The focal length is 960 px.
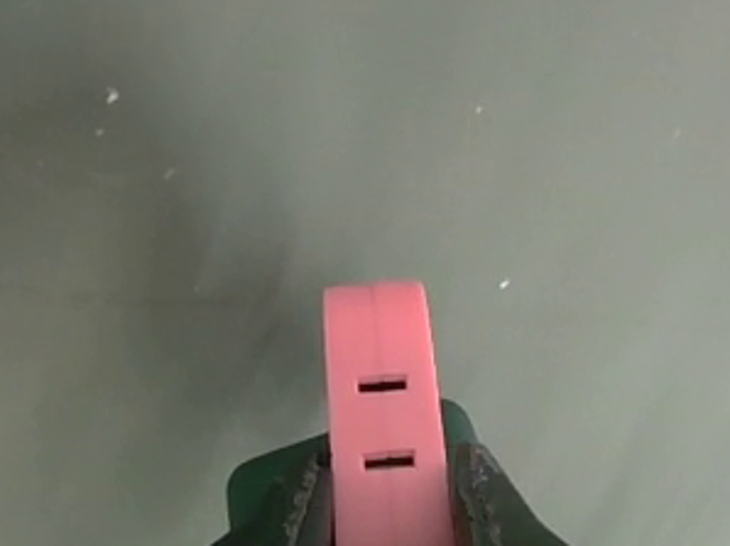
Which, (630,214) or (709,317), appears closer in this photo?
(630,214)

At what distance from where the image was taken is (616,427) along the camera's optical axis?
1.320ft

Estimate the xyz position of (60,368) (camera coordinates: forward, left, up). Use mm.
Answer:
(200, 64, -20)

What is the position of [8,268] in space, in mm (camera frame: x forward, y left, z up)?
(181, 67, 1)

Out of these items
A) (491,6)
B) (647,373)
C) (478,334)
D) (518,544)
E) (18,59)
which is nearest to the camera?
(518,544)

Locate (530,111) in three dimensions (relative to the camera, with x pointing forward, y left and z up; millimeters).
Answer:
(259, -44, 43)

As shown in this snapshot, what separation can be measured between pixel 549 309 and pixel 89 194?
0.583 ft

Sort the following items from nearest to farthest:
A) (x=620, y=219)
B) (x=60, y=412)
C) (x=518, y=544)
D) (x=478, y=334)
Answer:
(x=518, y=544) → (x=60, y=412) → (x=478, y=334) → (x=620, y=219)

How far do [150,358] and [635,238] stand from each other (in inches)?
7.35

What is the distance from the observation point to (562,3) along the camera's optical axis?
246 mm

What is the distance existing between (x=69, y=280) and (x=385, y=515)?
95 millimetres

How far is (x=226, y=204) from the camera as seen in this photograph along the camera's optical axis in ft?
0.680

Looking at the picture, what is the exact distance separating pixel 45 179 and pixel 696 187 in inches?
9.57

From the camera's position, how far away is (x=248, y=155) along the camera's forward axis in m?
0.204

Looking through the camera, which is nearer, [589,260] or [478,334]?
[478,334]

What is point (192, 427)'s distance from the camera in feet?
0.768

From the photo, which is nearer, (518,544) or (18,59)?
(518,544)

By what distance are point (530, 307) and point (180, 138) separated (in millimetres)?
153

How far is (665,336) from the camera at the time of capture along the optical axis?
389 mm

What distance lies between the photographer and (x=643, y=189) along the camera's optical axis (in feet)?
1.046

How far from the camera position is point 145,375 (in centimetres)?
21.7

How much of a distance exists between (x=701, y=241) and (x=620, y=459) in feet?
0.376

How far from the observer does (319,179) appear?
0.221 metres
